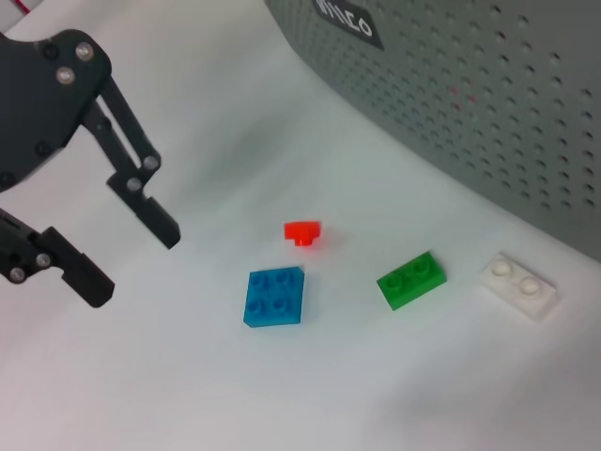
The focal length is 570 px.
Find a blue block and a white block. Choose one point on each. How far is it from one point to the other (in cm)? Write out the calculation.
Blue block: at (274, 295), depth ~ 31.3 cm
White block: at (514, 284), depth ~ 26.5 cm
Gap across the image ~ 11.4 cm
Depth gap = 31.3 - 26.5 = 4.8 cm
Distance = sqrt(gap across the image**2 + depth gap**2) = sqrt(11.4**2 + 4.8**2) = 12.4 cm
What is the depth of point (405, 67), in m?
0.25
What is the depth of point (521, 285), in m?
0.26
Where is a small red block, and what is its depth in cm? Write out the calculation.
Position in the image: (303, 232)
Opposite edges: (285, 233), (319, 233)
Size in pixels = 319 - 285 = 34 px
True size ~ 2.0 cm
Distance = focal length * true size / size in pixels = 570 * 2.0 / 34 = 33.5 cm
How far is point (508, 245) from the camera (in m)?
0.28
